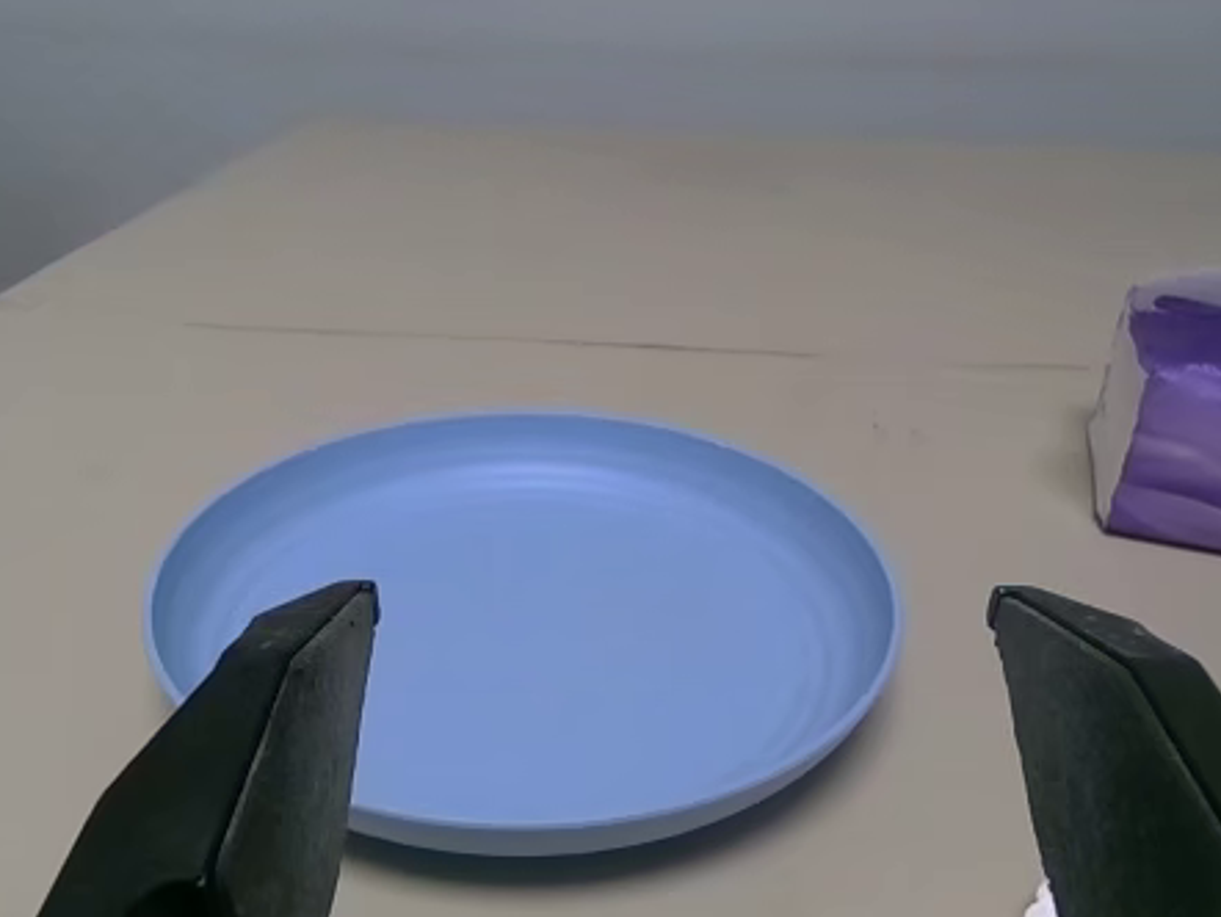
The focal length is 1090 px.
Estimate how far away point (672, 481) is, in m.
0.342
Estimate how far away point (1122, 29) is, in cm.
117.6
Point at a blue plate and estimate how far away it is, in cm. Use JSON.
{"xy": [639, 625], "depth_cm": 28.9}
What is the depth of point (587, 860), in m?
0.225
